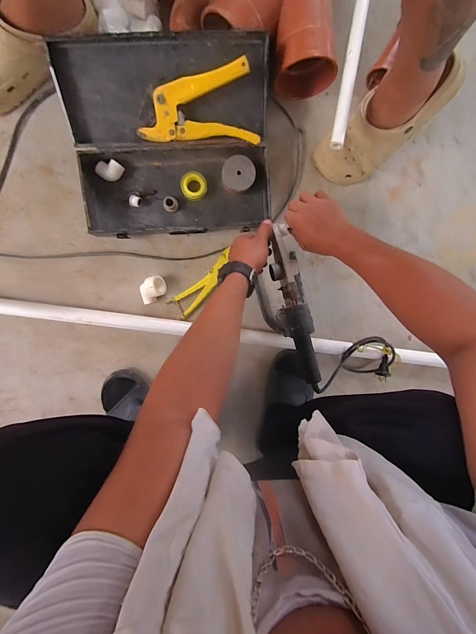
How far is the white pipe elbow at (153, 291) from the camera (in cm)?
59.1
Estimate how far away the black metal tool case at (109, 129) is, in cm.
52.8
